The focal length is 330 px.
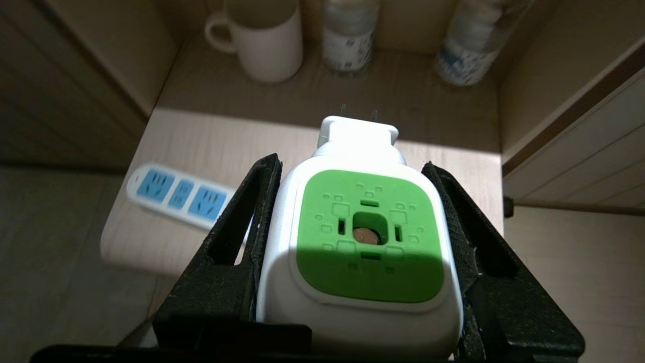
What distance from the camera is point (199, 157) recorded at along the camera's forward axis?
1.341 ft

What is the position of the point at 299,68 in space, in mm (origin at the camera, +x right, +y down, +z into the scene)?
(-35, -162, 463)

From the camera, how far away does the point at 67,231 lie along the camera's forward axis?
1.086 metres

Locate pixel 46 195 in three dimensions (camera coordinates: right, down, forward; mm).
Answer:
(-983, 48, 1131)

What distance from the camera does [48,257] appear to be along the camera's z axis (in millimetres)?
1057

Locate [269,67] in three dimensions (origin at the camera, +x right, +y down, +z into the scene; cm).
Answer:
(-7.2, -15.1, 42.4)

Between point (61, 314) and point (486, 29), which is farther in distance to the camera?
point (61, 314)

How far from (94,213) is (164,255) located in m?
0.960

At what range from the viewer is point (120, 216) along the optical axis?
379 millimetres

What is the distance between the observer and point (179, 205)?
354 mm

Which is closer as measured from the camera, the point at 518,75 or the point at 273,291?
the point at 273,291

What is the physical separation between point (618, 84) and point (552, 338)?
273 millimetres

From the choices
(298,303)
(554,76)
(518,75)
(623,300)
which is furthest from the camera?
(623,300)

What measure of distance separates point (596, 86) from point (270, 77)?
352 mm

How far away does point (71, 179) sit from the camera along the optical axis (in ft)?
3.771

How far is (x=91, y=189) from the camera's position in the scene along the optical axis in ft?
3.724

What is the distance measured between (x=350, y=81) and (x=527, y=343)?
0.426 meters

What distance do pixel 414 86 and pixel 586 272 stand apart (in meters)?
1.008

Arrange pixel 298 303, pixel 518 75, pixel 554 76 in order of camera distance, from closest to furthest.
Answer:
pixel 298 303 < pixel 554 76 < pixel 518 75

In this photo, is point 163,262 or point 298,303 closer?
point 298,303

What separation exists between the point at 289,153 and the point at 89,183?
1080 millimetres

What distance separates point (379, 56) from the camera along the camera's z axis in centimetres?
46.9

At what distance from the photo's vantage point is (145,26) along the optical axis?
15.35 inches
